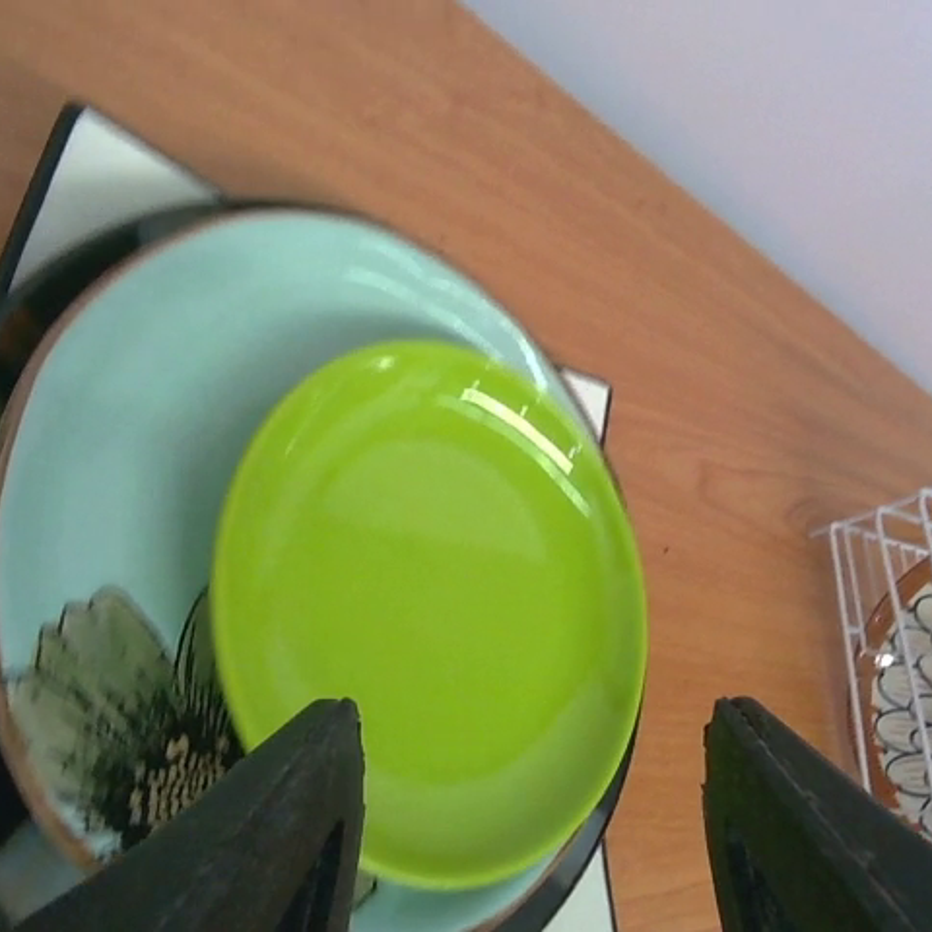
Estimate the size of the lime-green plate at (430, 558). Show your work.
Real size ≈ 14.7 cm
Edges: (429, 342), (429, 886)
Size in pixels = 886 - 342 = 544 px
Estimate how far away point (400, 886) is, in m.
0.191
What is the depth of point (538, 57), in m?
0.420
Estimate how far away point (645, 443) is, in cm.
38.0
